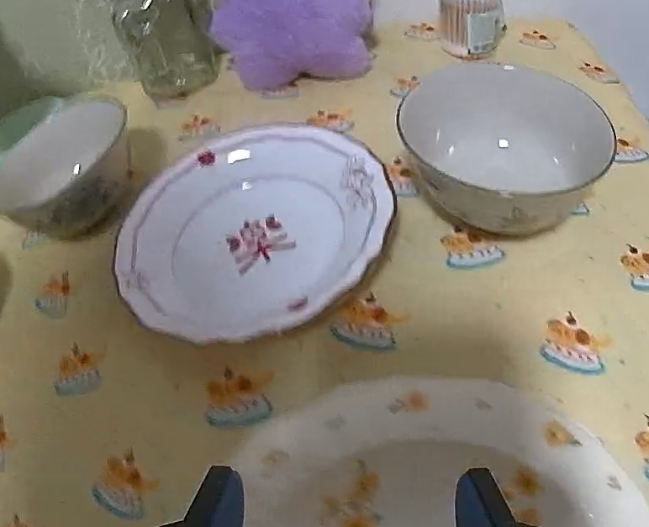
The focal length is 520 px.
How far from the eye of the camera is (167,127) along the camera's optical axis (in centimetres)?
45.9

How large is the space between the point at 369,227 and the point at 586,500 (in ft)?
0.614

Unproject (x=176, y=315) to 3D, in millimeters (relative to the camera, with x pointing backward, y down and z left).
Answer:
(-287, 28, 85)

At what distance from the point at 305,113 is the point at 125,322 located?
227 millimetres

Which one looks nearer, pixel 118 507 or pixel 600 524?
pixel 600 524

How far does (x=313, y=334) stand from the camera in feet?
0.961

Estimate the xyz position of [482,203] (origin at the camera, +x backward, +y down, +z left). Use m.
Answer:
(-0.258, -0.032, -0.081)

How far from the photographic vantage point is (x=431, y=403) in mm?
212

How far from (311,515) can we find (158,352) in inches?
5.97

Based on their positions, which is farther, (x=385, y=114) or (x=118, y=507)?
(x=385, y=114)

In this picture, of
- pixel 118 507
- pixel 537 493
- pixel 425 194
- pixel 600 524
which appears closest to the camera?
pixel 600 524

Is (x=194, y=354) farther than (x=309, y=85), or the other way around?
(x=309, y=85)

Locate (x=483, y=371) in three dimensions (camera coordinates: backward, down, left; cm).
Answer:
(-26.0, 5.6, -8.4)

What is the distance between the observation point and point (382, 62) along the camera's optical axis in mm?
467

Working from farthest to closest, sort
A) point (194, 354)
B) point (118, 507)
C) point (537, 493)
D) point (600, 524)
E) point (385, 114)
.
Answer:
point (385, 114)
point (194, 354)
point (118, 507)
point (537, 493)
point (600, 524)

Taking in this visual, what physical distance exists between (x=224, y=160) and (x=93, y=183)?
95mm

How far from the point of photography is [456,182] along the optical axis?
252mm

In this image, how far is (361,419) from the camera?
0.212 metres

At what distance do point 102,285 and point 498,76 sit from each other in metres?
0.306

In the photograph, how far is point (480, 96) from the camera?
1.047 ft

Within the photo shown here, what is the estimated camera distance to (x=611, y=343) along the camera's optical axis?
25.6 cm

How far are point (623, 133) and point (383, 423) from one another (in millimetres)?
319

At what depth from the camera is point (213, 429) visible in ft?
0.873
